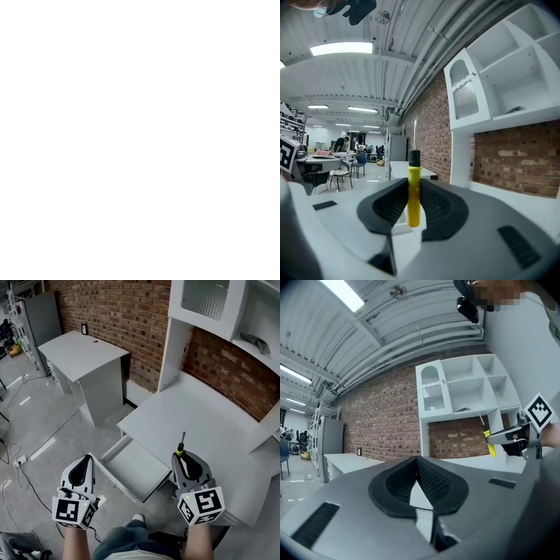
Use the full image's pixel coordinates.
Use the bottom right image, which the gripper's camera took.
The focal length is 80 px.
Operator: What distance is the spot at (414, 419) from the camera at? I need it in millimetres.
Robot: 1123 millimetres
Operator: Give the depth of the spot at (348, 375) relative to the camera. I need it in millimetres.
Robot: 1412 millimetres
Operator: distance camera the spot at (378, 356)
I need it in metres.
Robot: 1.301 metres
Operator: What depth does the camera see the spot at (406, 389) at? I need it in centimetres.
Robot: 126.7 centimetres
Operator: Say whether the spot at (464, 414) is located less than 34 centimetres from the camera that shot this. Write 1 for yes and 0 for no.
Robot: 0
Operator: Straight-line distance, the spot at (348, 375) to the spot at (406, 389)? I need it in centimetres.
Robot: 157.8 centimetres
